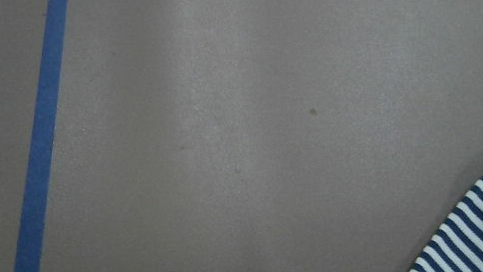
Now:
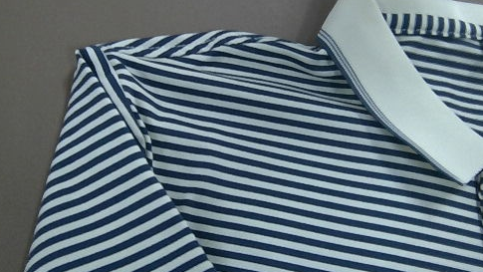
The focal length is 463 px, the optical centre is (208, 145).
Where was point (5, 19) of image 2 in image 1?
[397, 122]
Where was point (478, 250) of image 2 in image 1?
out of view
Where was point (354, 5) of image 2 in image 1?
out of view
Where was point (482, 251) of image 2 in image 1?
out of view
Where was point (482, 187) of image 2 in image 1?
out of view
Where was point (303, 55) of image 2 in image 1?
out of view
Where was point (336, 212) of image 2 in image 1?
out of view
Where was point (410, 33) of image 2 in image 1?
out of view
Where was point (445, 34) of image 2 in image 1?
out of view
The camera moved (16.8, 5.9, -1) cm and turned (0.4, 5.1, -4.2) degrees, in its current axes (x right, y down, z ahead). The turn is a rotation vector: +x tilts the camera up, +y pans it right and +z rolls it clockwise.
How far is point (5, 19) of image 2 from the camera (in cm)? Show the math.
In image 1: (397, 122)
Lens distortion: small
Without the rotation = (397, 122) rotated by (-0.4, -5.1, 4.2) degrees = (351, 138)
Disparity in x = 351 - 5 = 346 px
Pixels from centre = 351 - 208 = 143 px
Depth = (focal length × move right - pixels from centre × move ahead) / disparity = (463 × 16.8 - 143 × (-1)) / 346 = (7778.4 - (-143)) / 346 = 7921.4 / 346 = 22.9 cm
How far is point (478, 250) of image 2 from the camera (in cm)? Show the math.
In image 1: out of view, so can't triangulate
Depth by eye ≈ 21.7 cm
